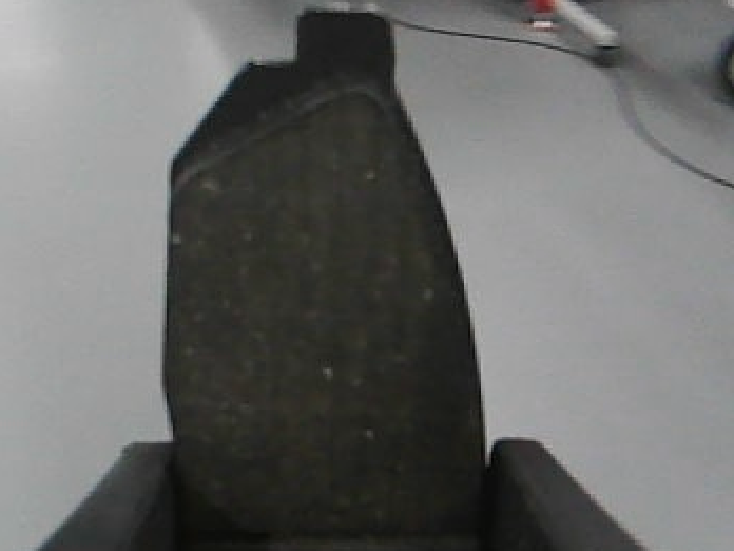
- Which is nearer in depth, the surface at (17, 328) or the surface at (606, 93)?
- the surface at (17, 328)
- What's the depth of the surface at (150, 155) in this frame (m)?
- 2.34 meters
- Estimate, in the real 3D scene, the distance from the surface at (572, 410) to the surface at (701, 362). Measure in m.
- 0.25 meters
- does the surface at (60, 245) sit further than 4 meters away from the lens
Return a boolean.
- false
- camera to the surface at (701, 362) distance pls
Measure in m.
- 1.73 meters
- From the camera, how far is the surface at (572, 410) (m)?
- 1.64 meters
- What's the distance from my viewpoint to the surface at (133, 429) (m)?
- 1.62 meters
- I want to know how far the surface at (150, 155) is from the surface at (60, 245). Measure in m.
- 0.39 meters
